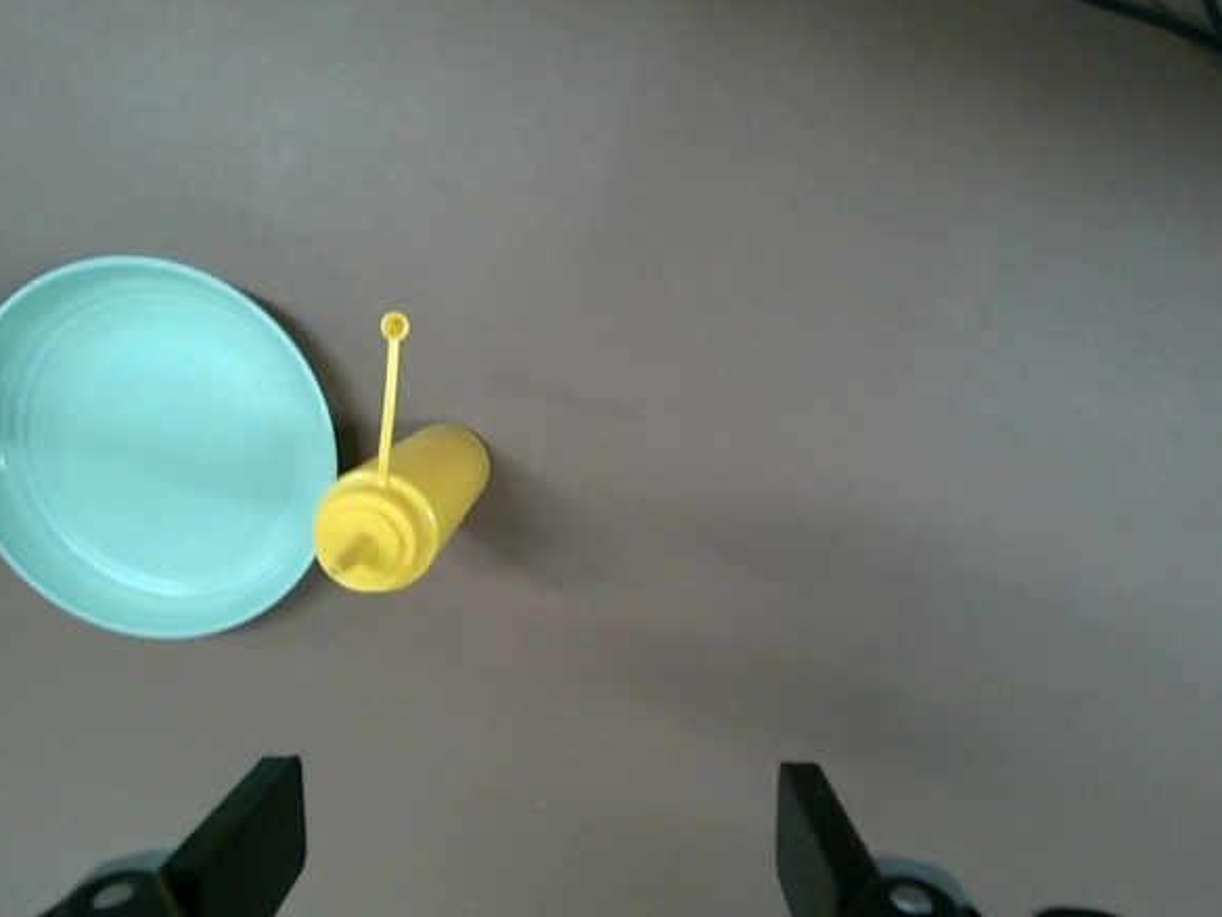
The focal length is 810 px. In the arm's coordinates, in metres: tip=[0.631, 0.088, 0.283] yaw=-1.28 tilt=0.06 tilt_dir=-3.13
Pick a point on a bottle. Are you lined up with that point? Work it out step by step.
Bottle: pixel (404, 507)
Spot straight below the gripper: (585, 505)
Gap right in the image ~ -0.061 m
Gap up in the image ~ 0.029 m
Image right, in the arm's axes = (cos(yaw), sin(yaw)) = (cos(-1.28), sin(-1.28)) = (0.287, -0.958)
Image up, in the arm's axes = (-sin(yaw), cos(yaw)) = (0.958, 0.287)
Move = gap right * image right + gap up * image up = -0.061 * (0.287, -0.958) + 0.029 * (0.958, 0.287) = (0.010, 0.067) m
New position = tip + move = (0.631, 0.088) + (0.010, 0.067) = (0.641, 0.155) m
Length of the move = sqrt(0.010**2 + 0.067**2) = 0.068 m
Lined up (within 0.02 m)? 0.068 >= 0.02, so no
